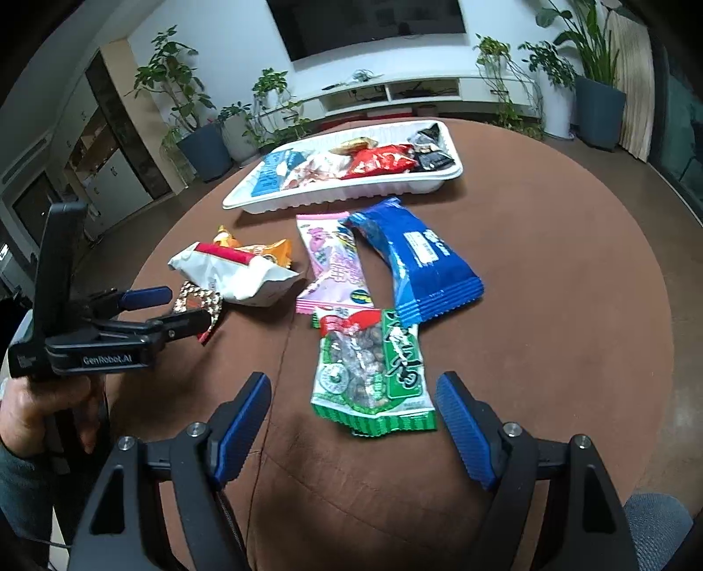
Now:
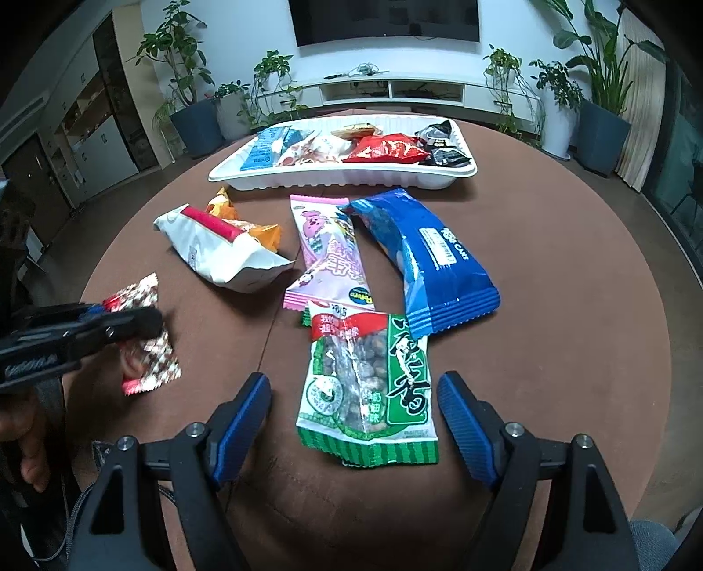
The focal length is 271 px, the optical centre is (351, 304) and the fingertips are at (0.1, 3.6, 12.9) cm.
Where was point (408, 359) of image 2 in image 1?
[401, 343]
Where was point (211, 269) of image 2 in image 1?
[233, 291]
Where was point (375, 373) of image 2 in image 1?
[375, 358]
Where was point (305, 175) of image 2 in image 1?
[309, 194]
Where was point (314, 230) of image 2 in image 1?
[318, 245]
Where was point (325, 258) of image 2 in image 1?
[328, 268]
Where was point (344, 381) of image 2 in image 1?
[350, 367]
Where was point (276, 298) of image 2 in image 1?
[291, 305]
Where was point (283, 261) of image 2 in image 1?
[293, 273]
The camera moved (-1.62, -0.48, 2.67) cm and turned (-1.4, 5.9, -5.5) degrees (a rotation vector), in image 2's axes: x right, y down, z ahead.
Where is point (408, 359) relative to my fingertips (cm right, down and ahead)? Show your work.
In image 1: (401, 343)
Lens distortion: small
Without the rotation = (401, 343) rotated by (1.4, -5.9, 5.5) degrees = (369, 339)
Parallax in x = 369 - 408 = -39 px
Pixels from centre = 369 - 351 = 18 px
Depth = (focal length · move right - pixels from centre · move ahead) / parallax = (271 · (-1.62) - 18 · 2.67) / (-39) = (-439.02 - 48.06) / (-39) = -487.08 / (-39) = 12.5 cm
Right of the camera = (x - centre x) · depth / focal length = (408 - 351) · 12.5 / 271 = 2.6 cm
Down from the camera = (y - centre y) · depth / focal length = (359 - 304) · 12.5 / 271 = 2.5 cm
From the fingertips = (right, down, depth) - fingertips = (2.6, 2.5, 12.5) - (0.1, 3.6, 12.9) = (2.5, -1.1, -0.4) cm
Would closing now pinch that exact spot? maybe
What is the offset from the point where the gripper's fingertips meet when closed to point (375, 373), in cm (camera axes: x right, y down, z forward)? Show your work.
In image 1: (375, 358)
Lens distortion: small
Without the rotation = (375, 358) rotated by (1.4, -5.9, 5.5) degrees = (342, 352)
Parallax in x = 342 - 375 = -33 px
Pixels from centre = 342 - 351 = -9 px
Depth = (focal length · move right - pixels from centre · move ahead) / parallax = (271 · (-1.62) - (-9) · 2.67) / (-33) = (-439.02 - (-24.03)) / (-33) = -414.99 / (-33) = 12.6 cm
Right of the camera = (x - centre x) · depth / focal length = (375 - 351) · 12.6 / 271 = 1.1 cm
Down from the camera = (y - centre y) · depth / focal length = (373 - 304) · 12.6 / 271 = 3.2 cm
From the fingertips = (right, down, depth) - fingertips = (1.1, 3.2, 12.6) - (0.1, 3.6, 12.9) = (1.0, -0.4, -0.3) cm
Would closing now pinch that exact spot? yes
